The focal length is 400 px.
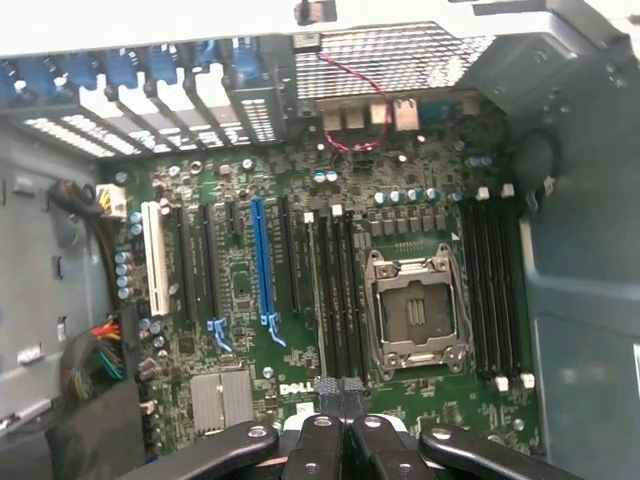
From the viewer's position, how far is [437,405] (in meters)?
0.313

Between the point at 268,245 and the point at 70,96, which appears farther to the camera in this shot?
the point at 268,245

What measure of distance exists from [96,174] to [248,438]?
0.925ft

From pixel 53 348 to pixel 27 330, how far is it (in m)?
0.024

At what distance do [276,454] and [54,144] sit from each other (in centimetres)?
25.5

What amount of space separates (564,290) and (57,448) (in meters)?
0.320

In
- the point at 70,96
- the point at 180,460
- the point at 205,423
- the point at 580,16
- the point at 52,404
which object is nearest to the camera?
the point at 180,460

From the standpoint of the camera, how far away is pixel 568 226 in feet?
0.866

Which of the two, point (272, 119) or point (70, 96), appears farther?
point (272, 119)

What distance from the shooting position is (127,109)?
0.722 feet

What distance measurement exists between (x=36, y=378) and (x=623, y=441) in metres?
0.342

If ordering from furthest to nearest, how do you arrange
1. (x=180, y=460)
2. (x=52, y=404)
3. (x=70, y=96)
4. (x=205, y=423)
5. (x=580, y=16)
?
(x=205, y=423) > (x=52, y=404) > (x=70, y=96) > (x=580, y=16) > (x=180, y=460)

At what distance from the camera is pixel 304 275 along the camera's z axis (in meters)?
0.313

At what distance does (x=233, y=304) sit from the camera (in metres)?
0.311

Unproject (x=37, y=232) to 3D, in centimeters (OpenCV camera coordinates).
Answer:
(-17.0, -0.7, 23.5)

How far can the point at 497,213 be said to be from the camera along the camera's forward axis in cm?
31.7

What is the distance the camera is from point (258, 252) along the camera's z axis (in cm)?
30.4

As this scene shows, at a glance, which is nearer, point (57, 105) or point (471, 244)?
point (57, 105)

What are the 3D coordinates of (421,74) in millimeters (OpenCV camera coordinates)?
(67, -112, 258)

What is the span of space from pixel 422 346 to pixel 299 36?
23.7cm

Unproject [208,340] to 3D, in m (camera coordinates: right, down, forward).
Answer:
(-0.087, 0.076, 0.310)

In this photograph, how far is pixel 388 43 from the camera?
0.213 metres

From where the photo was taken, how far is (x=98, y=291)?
29.2cm
